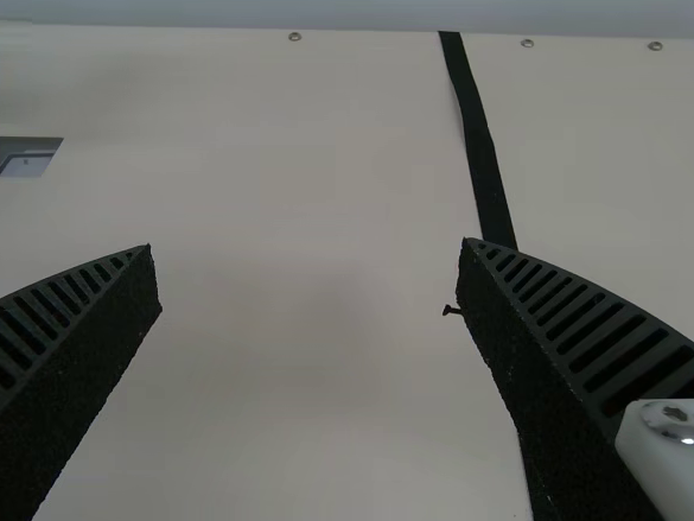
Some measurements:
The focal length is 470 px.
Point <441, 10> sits 21 inches from the camera.
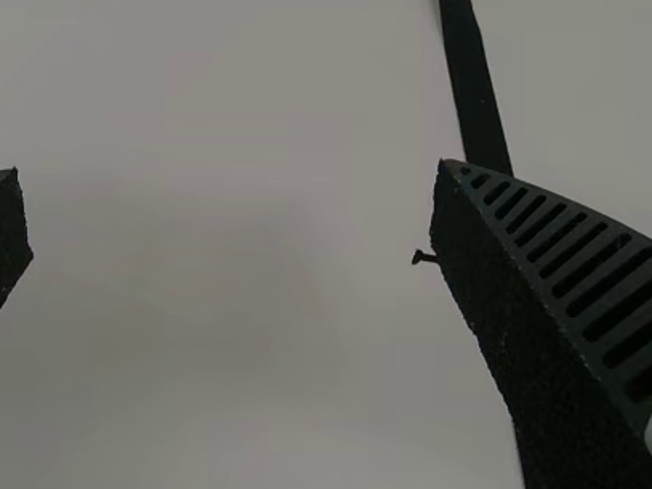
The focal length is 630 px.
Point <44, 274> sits 12 inches from the camera.
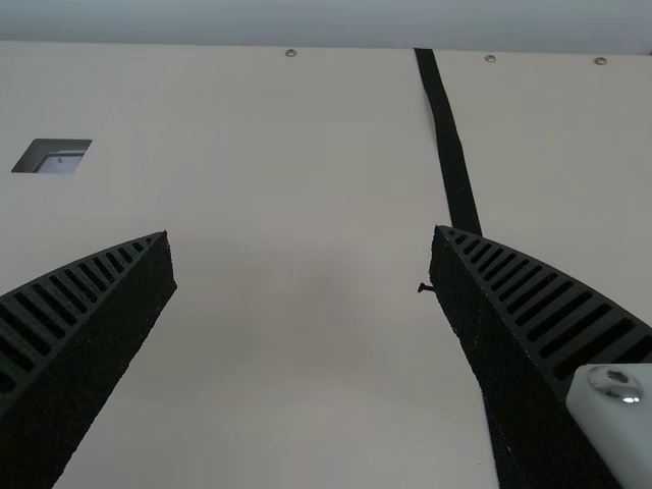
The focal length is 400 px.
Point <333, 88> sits 18 inches from the camera.
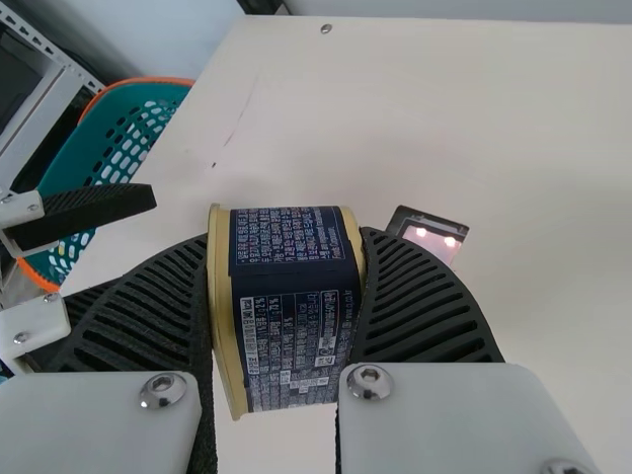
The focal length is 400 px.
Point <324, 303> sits 4 inches from the camera.
